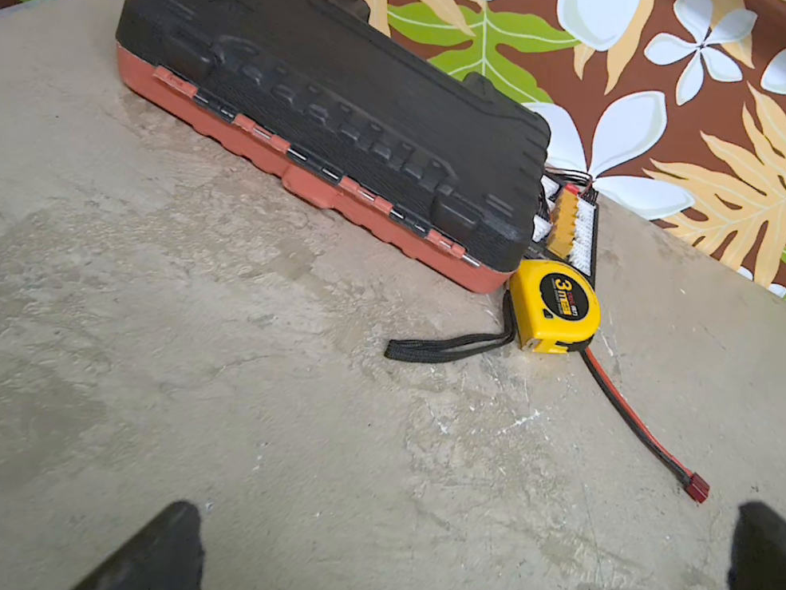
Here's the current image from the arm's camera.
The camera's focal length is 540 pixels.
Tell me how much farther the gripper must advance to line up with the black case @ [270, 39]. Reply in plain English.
It's 0.284 metres.
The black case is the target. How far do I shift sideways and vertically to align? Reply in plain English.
0.116 metres left and 0.038 metres up to line up with the black case.
